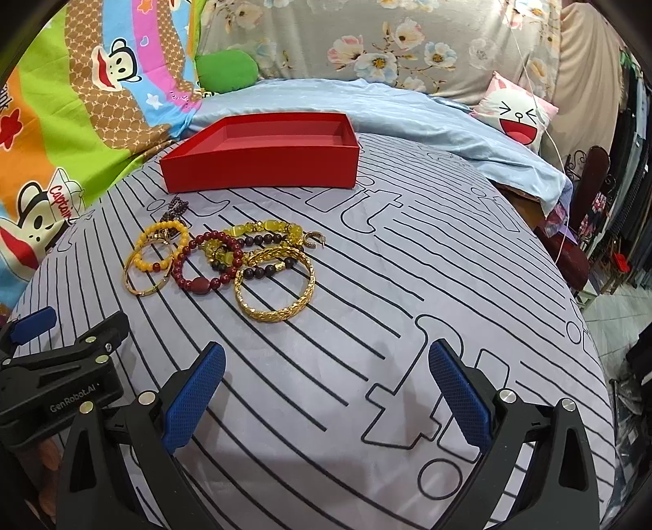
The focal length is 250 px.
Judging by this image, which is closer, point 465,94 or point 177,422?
point 177,422

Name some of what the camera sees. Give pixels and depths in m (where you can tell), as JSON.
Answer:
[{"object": "small cartoon cushion", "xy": [518, 114]}, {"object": "red box", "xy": [261, 163], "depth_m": 0.252}, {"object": "floral pillow", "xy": [387, 41]}, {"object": "light blue sheet", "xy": [408, 106]}, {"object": "woven gold bangle", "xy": [277, 316]}]

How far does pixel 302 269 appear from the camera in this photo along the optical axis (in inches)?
7.46

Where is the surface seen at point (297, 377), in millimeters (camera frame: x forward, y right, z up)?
(131, -16, -57)

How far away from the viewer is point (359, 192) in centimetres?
27.4

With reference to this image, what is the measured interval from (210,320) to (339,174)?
0.201 metres

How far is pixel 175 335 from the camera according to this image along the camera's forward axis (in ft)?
0.465

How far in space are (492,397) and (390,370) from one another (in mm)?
74

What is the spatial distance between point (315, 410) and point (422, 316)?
9.4 centimetres

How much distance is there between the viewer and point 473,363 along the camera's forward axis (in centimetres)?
13.6

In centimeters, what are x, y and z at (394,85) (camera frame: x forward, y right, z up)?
(102.0, 35.4, 99.3)

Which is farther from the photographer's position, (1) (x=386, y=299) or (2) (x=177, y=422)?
(1) (x=386, y=299)

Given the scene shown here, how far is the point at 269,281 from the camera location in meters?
0.180

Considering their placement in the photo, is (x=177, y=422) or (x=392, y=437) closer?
(x=177, y=422)

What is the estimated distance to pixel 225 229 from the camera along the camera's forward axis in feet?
0.690

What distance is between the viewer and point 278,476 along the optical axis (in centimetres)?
9.1

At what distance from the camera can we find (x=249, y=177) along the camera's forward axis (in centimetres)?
26.4

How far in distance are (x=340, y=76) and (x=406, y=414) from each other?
55.80 inches
